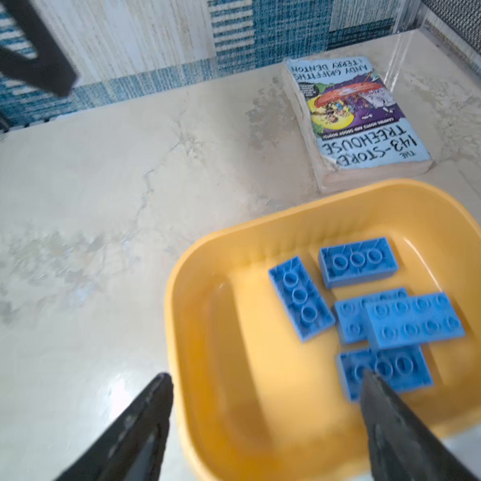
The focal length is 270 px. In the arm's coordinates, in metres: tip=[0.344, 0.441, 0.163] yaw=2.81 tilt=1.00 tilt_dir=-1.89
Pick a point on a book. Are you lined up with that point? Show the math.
Book: at (365, 146)
Where the gripper would land if it went straight down: (266, 399)
Gap right in the image ≈ 0.114 m
Gap up in the image ≈ 0.234 m
Image right, in the arm's axes = (cos(yaw), sin(yaw)) = (cos(2.81), sin(2.81)) = (-0.946, 0.326)
Image up, in the arm's axes = (-sin(yaw), cos(yaw)) = (-0.326, -0.946)
Move = gap right * image right + gap up * image up = 0.114 * (-0.946, 0.326) + 0.234 * (-0.326, -0.946) = (-0.184, -0.184) m
Target = tip + move = (0.344, 0.441) + (-0.184, -0.184) = (0.160, 0.257) m
Length of the move = sqrt((-0.184)^2 + (-0.184)^2) = 0.260 m
Lined up (within 0.02 m)? 0.260 >= 0.02, so no
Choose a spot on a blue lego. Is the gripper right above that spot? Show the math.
Blue lego: at (309, 313)
Where the gripper would land if it went straight down: (266, 399)
Gap right in the image ≈ 0.037 m
Gap up in the image ≈ 0.059 m
Image right, in the arm's axes = (cos(yaw), sin(yaw)) = (cos(2.81), sin(2.81)) = (-0.946, 0.326)
Image up, in the arm's axes = (-sin(yaw), cos(yaw)) = (-0.326, -0.946)
Move = gap right * image right + gap up * image up = 0.037 * (-0.946, 0.326) + 0.059 * (-0.326, -0.946) = (-0.054, -0.044) m
Target = tip + move = (0.344, 0.441) + (-0.054, -0.044) = (0.290, 0.397) m
Length of the move = sqrt((-0.054)^2 + (-0.044)^2) = 0.070 m
Lined up (within 0.02 m)? 0.070 >= 0.02, so no
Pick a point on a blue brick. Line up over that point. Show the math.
Blue brick: at (354, 263)
Where the gripper would land if it went straight down: (266, 399)
Gap right in the image ≈ 0.084 m
Gap up in the image ≈ 0.104 m
Image right, in the arm's axes = (cos(yaw), sin(yaw)) = (cos(2.81), sin(2.81)) = (-0.946, 0.326)
Image up, in the arm's axes = (-sin(yaw), cos(yaw)) = (-0.326, -0.946)
Move = gap right * image right + gap up * image up = 0.084 * (-0.946, 0.326) + 0.104 * (-0.326, -0.946) = (-0.113, -0.071) m
Target = tip + move = (0.344, 0.441) + (-0.113, -0.071) = (0.231, 0.370) m
Length of the move = sqrt((-0.113)^2 + (-0.071)^2) = 0.133 m
Lined up before the move (within 0.02 m)? 0.133 >= 0.02, so no
